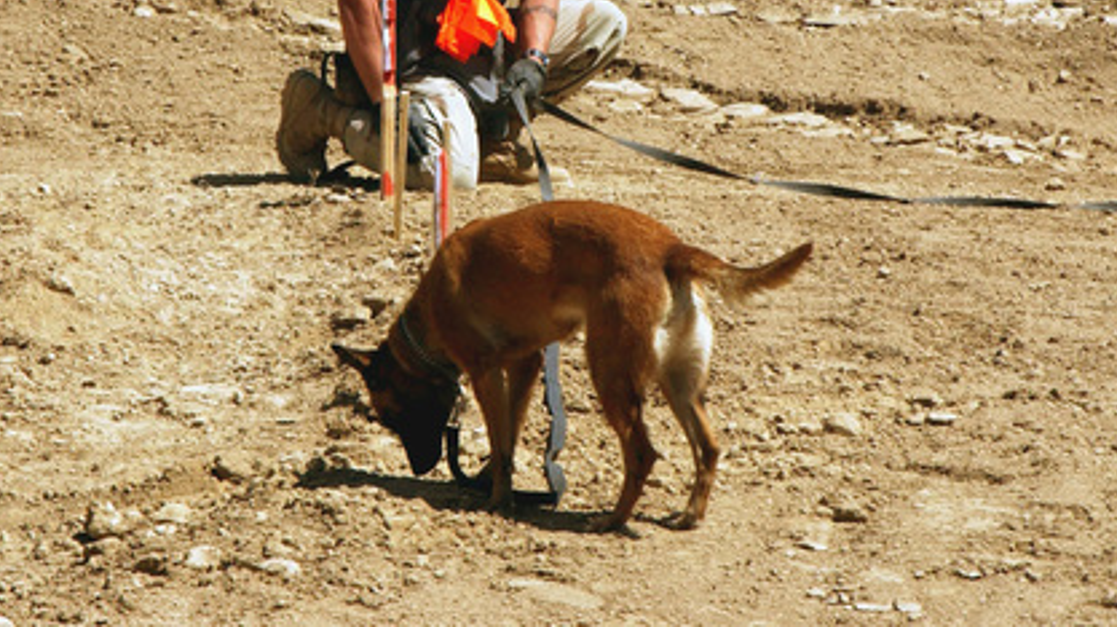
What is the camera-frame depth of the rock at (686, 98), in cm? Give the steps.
Edges: (661, 96), (717, 104)
Actual size parallel to the image plane ≈ 30.8 cm
Apparent size = √((717 − 661)² + (104 − 96)²) = 57 px
Focal length ≈ 3770 px
Depth = focal length × actual size ÷ apparent size = 3770 × 30.8 ÷ 57 = 2037.1 cm
